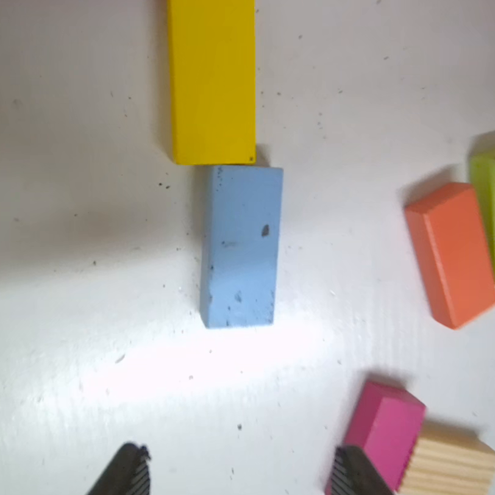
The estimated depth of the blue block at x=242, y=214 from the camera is 5.9 inches.
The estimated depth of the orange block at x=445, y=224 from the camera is 7.0 inches.
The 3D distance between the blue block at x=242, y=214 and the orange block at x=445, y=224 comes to 3.7 inches.
